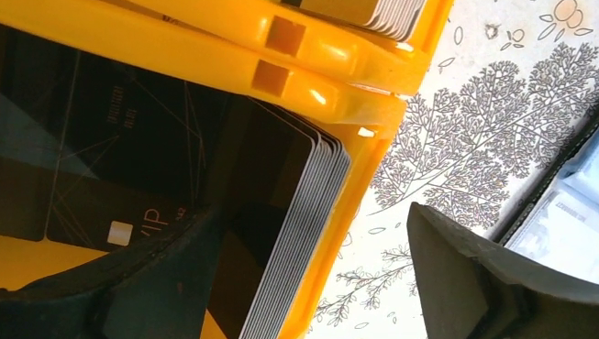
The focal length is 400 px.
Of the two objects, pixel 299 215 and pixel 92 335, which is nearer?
pixel 92 335

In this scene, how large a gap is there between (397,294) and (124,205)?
0.148m

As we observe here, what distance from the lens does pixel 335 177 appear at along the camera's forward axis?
0.129 m

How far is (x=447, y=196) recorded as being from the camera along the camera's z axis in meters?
0.198

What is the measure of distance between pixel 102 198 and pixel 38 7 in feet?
0.346

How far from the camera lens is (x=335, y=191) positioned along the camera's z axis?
0.429 ft

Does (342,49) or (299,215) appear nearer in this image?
(342,49)

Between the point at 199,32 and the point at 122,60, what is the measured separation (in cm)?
1.7

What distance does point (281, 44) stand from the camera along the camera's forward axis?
84 millimetres

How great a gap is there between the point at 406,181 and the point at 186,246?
0.117m

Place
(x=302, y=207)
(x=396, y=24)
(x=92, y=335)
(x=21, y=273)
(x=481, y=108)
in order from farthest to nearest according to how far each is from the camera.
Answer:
(x=481, y=108) > (x=21, y=273) > (x=302, y=207) > (x=396, y=24) > (x=92, y=335)

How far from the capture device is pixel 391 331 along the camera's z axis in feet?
0.750

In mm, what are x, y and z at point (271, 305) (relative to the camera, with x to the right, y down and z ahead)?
(-10, 49, 144)

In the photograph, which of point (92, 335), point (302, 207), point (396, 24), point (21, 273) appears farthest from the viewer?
point (21, 273)

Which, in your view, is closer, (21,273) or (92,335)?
(92,335)

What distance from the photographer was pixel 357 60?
0.293 feet

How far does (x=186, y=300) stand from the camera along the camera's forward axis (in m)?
0.112

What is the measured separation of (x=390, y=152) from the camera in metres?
0.184

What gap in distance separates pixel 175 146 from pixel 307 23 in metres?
0.100

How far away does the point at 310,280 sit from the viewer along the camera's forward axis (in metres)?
0.152

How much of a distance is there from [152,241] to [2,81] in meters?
0.095

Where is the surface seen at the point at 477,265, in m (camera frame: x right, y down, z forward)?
(0.040, 0.021, 0.086)

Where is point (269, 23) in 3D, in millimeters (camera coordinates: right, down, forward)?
(-6, -30, 82)
